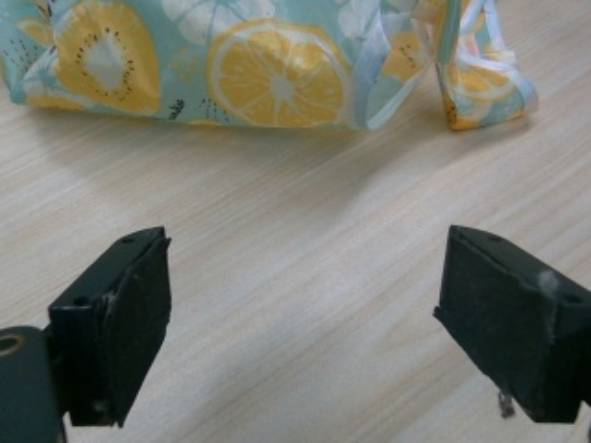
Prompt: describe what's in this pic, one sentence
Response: A teal fabric-like item printed with yellow citrus and kiwi slices lies on a light wood-grain surface, with two black gripper jaws open in front of it.

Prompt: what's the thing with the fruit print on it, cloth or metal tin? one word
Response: Cloth

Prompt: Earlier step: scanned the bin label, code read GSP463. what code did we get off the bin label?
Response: The bin label code was GSP463.

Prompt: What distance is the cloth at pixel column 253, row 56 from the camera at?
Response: Roughly 14.4 centimetres from the viewpoint.

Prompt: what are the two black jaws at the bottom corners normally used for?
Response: Gripping and holding objects

